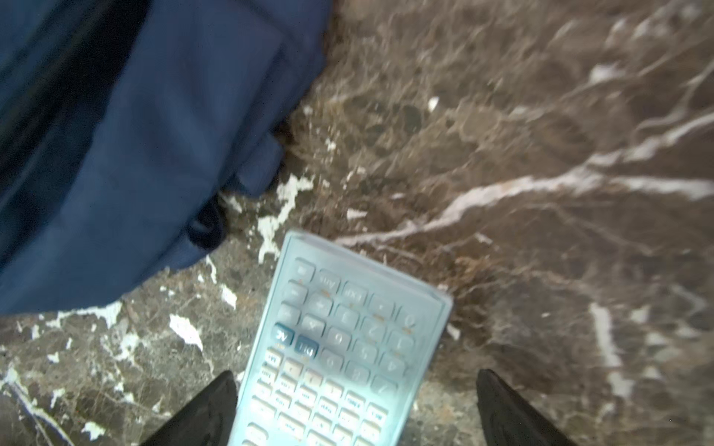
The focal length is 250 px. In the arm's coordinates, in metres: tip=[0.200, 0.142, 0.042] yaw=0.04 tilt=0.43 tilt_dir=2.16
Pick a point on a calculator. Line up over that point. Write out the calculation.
Calculator: at (350, 329)
Where the gripper would land: (361, 339)
Error right in the image ≈ -0.006 m
Error up in the image ≈ 0.003 m
Image right, in the arm's axes = (cos(yaw), sin(yaw)) = (cos(0.04), sin(0.04)) = (0.999, 0.040)
Image up, in the arm's axes = (-sin(yaw), cos(yaw)) = (-0.040, 0.999)
Move = error right × image right + error up × image up = -0.006 × (0.999, 0.040) + 0.003 × (-0.040, 0.999) = (-0.006, 0.003) m
New position = tip + move = (0.200, 0.142) + (-0.006, 0.003) = (0.194, 0.145) m
Distance to move = √((-0.006)² + 0.003²) = 0.007 m
Lined up already (within 0.02 m)? 0.007 < 0.02, so yes
